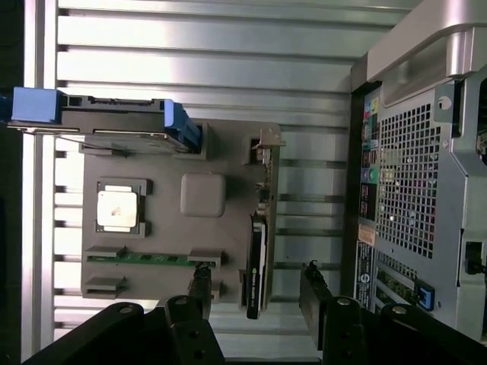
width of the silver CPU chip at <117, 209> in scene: 0.042 m
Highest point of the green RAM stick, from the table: 0.034 m
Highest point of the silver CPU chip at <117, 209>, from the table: 0.024 m
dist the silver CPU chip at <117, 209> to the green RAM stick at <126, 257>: 0.052 m
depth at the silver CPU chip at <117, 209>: 0.319 m
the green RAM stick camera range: 0.320 m
